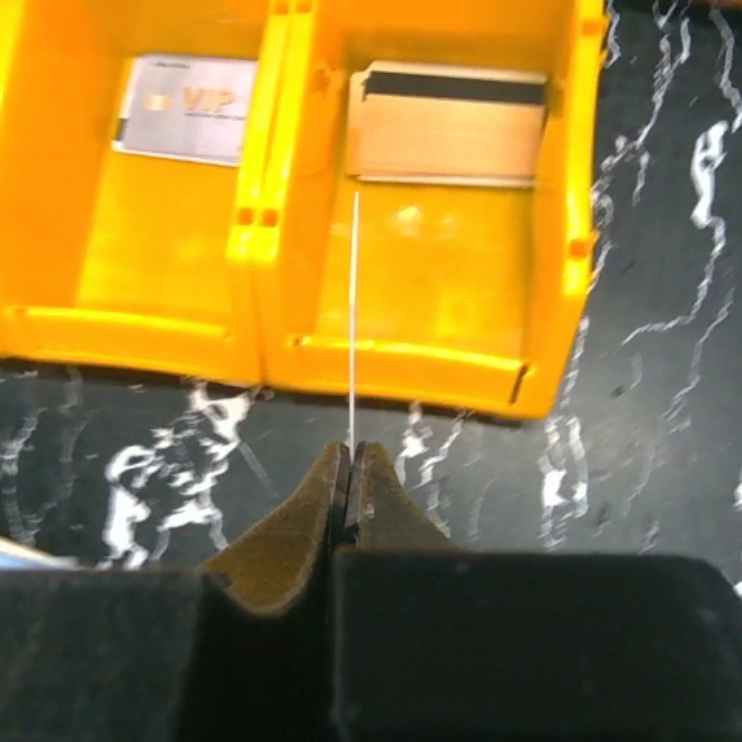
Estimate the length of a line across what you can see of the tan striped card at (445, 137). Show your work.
True size ≈ 6.0 cm
Edge pixels: (443, 184), (449, 65)
Apparent size = sqrt((449 - 443)^2 + (184 - 65)^2) = 119 px
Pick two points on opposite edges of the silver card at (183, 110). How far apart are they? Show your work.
True size ≈ 5.5 cm
Edge pixels: (177, 158), (191, 55)
Apparent size = sqrt((191 - 177)^2 + (158 - 55)^2) = 104 px
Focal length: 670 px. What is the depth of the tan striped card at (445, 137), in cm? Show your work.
Depth = focal length * true size / apparent size = 670 * 6.0 / 119 = 33.8 cm
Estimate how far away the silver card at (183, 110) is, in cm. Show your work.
Depth = focal length * true size / apparent size = 670 * 5.5 / 104 = 35.4 cm
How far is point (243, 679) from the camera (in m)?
0.046
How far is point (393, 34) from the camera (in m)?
0.310
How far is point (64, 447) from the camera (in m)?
0.322
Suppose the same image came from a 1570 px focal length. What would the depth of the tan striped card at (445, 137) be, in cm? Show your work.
Depth = focal length * true size / apparent size = 1570 * 6.0 / 119 = 79.2 cm
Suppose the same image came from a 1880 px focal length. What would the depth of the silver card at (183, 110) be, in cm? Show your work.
Depth = focal length * true size / apparent size = 1880 * 5.5 / 104 = 99.4 cm
